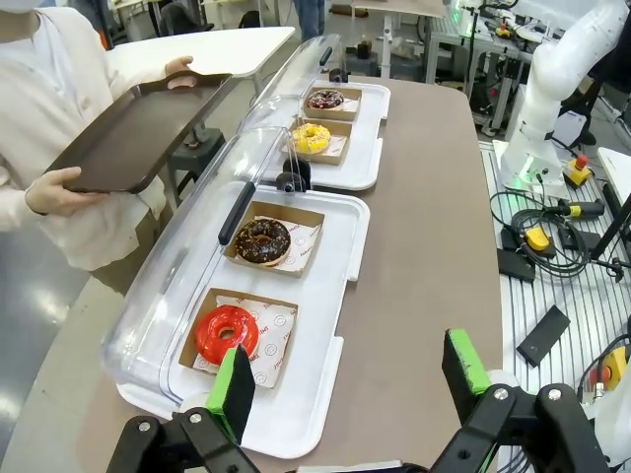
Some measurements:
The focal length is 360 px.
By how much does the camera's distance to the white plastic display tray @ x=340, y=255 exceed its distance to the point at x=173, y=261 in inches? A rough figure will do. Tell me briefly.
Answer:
The white plastic display tray @ x=340, y=255 is farther by 8 inches.
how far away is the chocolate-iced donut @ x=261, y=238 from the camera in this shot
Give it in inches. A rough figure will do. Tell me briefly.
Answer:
Its depth is about 23 inches.
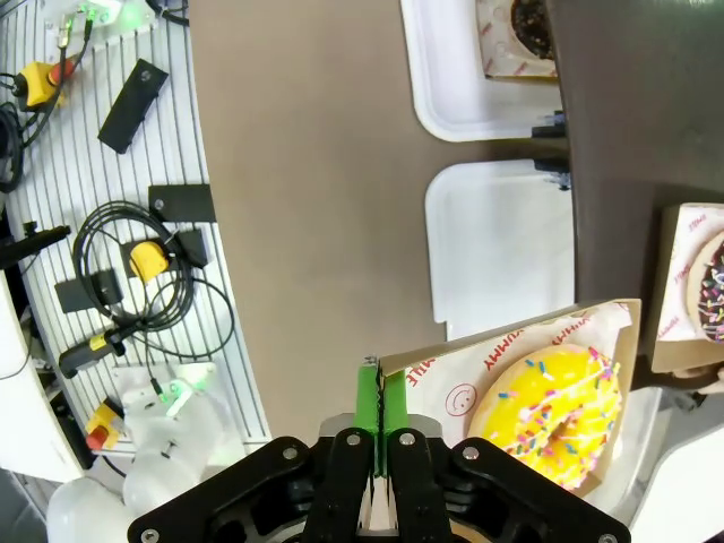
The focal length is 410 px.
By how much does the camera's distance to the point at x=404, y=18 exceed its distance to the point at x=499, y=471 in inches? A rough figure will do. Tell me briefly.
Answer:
The point at x=404, y=18 is farther by 11 inches.
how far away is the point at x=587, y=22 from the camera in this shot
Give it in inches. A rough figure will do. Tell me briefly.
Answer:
Its depth is about 9 inches.
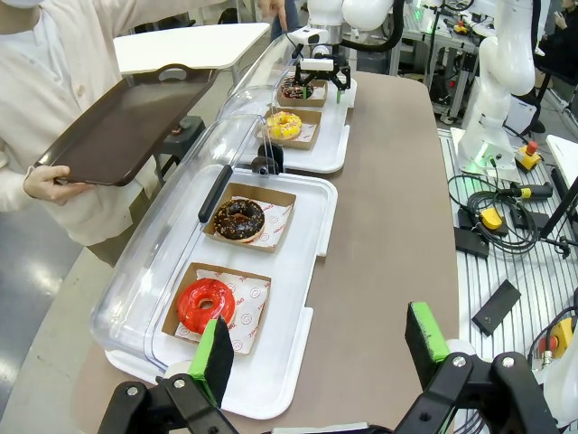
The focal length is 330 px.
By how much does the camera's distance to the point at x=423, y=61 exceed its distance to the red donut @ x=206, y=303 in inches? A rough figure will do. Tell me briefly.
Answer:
The point at x=423, y=61 is farther by 88 inches.
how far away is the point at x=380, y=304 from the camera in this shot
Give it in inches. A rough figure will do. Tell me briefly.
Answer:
Its depth is about 20 inches.
